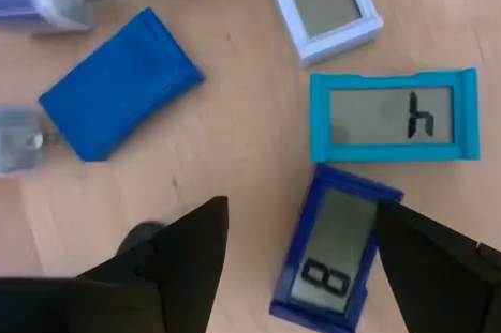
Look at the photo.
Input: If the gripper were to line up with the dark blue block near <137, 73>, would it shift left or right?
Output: left
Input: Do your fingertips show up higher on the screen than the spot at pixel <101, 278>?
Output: yes
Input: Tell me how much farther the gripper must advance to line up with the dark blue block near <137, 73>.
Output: ~2.0 inches
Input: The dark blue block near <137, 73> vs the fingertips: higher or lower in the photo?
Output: higher
